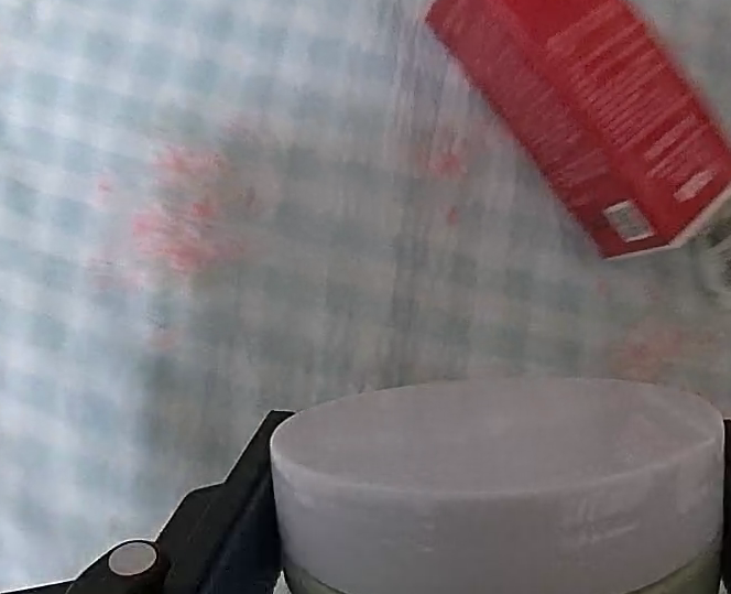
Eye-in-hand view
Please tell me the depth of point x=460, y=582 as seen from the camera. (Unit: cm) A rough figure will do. 7 cm
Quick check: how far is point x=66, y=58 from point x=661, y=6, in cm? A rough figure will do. 21 cm
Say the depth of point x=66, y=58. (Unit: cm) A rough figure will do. 19 cm
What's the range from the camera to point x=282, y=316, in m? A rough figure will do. 0.19 m
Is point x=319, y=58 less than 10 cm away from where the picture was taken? No
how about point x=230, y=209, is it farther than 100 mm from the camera Yes
